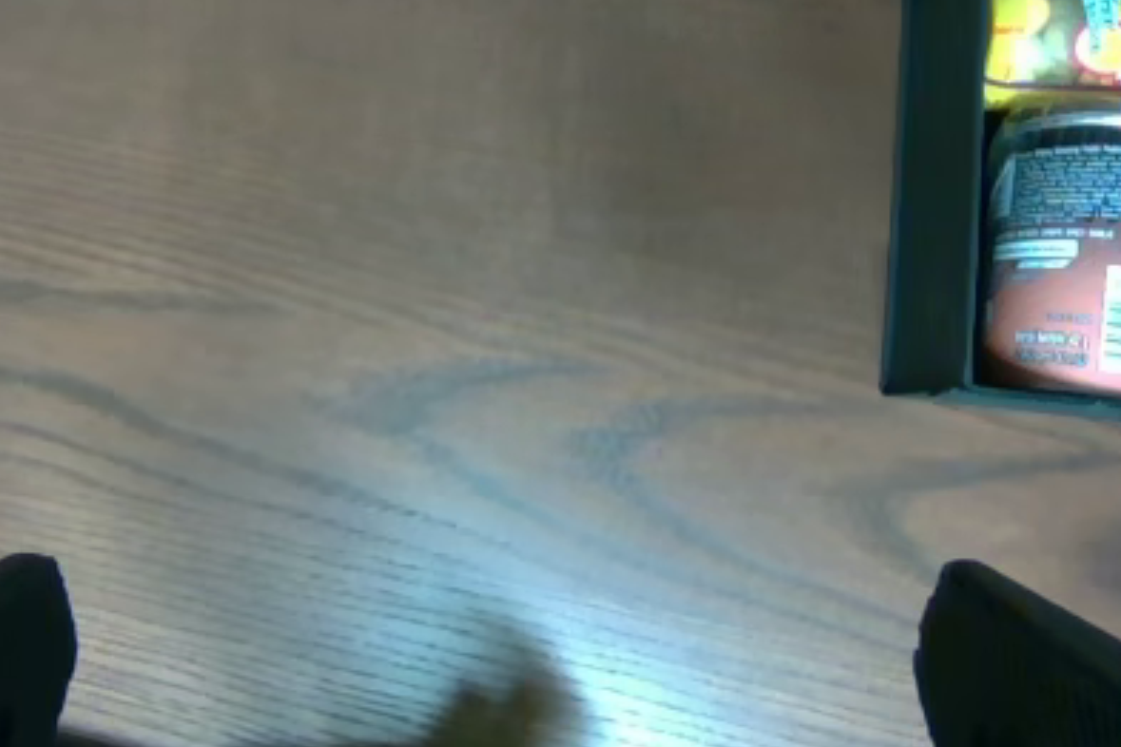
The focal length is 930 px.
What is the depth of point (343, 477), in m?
0.409
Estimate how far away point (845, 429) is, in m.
0.386
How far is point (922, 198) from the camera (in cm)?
36.4
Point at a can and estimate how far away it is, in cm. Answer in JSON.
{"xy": [1091, 163], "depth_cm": 32.8}
